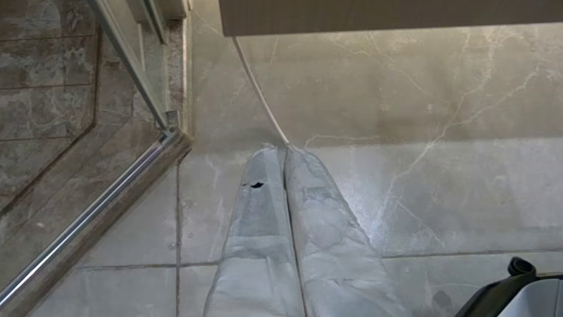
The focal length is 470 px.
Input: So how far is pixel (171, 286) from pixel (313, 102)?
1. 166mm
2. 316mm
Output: 2
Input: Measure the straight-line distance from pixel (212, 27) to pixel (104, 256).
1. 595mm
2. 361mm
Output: 2
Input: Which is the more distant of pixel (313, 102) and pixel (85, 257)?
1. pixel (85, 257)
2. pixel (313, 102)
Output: 2
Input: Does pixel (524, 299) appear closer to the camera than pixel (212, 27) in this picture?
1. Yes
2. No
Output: 1
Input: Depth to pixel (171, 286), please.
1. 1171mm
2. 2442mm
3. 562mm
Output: 3
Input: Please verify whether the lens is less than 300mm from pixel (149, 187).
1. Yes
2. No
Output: 2
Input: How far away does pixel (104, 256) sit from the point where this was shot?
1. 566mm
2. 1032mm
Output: 1
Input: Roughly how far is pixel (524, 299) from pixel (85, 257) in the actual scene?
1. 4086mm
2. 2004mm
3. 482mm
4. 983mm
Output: 3
